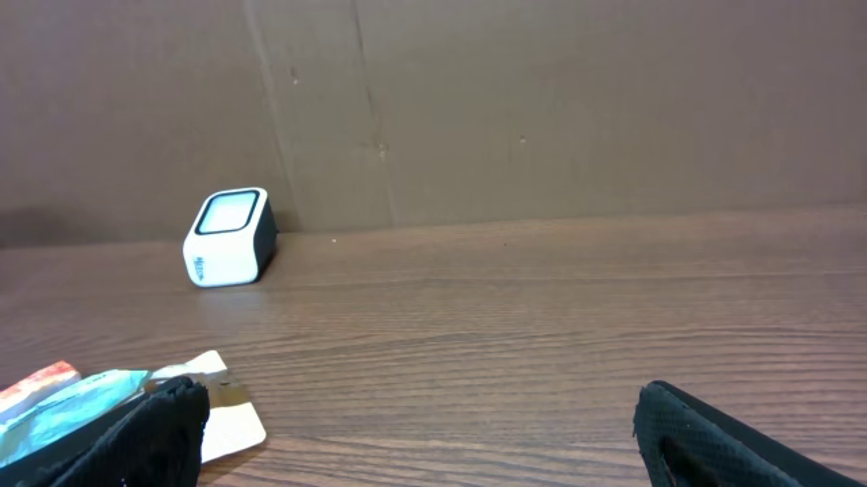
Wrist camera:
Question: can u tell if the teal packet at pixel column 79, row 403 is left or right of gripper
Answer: left

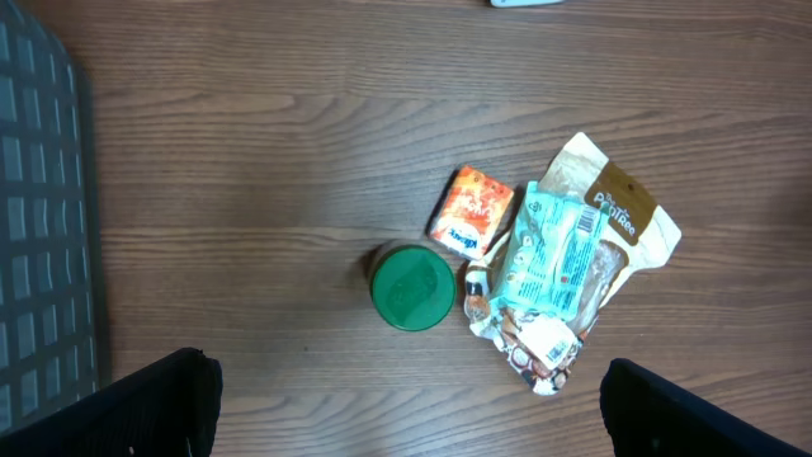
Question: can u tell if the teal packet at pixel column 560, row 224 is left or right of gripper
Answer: right

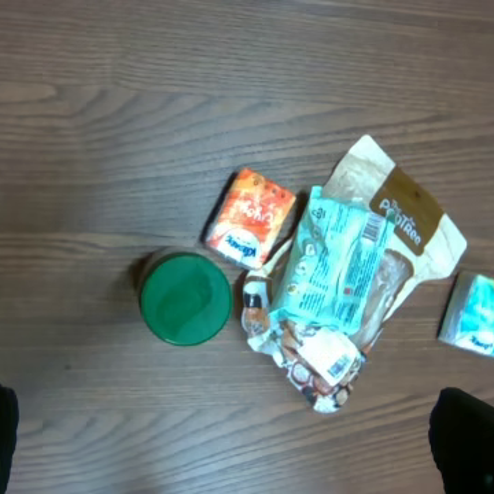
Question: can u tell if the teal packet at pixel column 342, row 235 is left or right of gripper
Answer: right

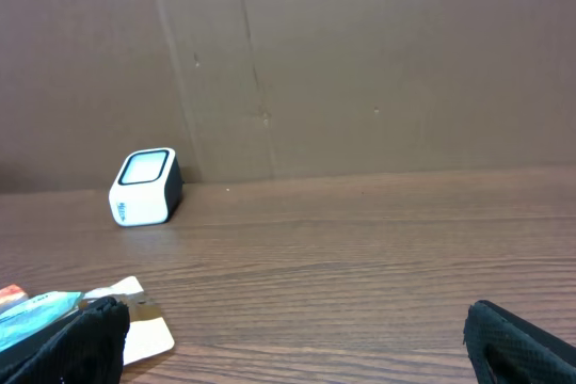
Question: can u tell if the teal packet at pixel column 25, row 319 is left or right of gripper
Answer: left

